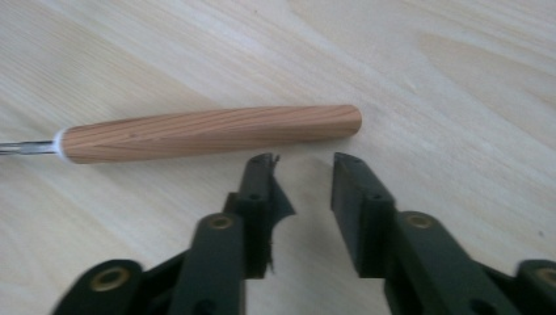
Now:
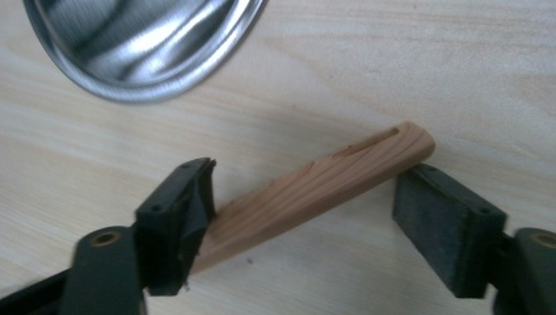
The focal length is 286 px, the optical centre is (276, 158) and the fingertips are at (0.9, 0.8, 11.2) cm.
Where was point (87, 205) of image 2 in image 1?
[31, 52]
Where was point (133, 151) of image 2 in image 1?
[100, 12]
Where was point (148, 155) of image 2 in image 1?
[114, 19]
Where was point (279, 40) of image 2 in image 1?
out of view
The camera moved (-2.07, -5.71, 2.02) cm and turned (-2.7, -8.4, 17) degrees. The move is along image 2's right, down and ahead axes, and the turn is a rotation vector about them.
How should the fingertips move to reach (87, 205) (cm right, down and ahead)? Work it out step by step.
Same point in image 1: (31, 52)
Lens distortion: small
Corrected for the turn = (31, 52) rotated by (2.7, 8.4, -17) degrees = (74, 113)
Shift in y = 113 - 205 = -92 px
Pixels from centre = 113 - 158 = -45 px
Depth = (focal length × move down - pixels from centre × move ahead) / shift = (286 × (-5.71) - (-45) × 2.02) / (-92) = (-1633.06 - (-90.9)) / (-92) = -1542.16 / (-92) = 16.8 cm
Right of the camera ≈ -11.3 cm
Down from the camera ≈ 2.8 cm
Offset = (right, down, depth) - fingertips = (-11.3, 2.8, 16.8) - (0.9, 0.8, 11.2) = (-12.2, 2.0, 5.6) cm
If I closed now, would that point be between the fingertips? no
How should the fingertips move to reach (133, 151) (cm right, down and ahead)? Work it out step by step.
Same point in image 1: (100, 12)
Lens distortion: small
Corrected for the turn = (100, 12) rotated by (2.7, 8.4, -17) degrees = (117, 57)
Shift in y = 57 - 151 = -94 px
Pixels from centre = 57 - 158 = -101 px
Depth = (focal length × move down - pixels from centre × move ahead) / shift = (286 × (-5.71) - (-101) × 2.02) / (-94) = (-1633.06 - (-204.02)) / (-94) = -1429.04 / (-94) = 15.2 cm
Right of the camera = (x - centre x) × depth / focal length = (133 - 276) × 15.2 / 286 = -7.6 cm
Down from the camera = (y - centre y) × depth / focal length = (151 - 158) × 15.2 / 286 = -0.4 cm
Offset = (right, down, depth) - fingertips = (-7.6, -0.4, 15.2) - (0.9, 0.8, 11.2) = (-8.5, -1.2, 4.0) cm
If I closed now, would that point be between the fingertips? no
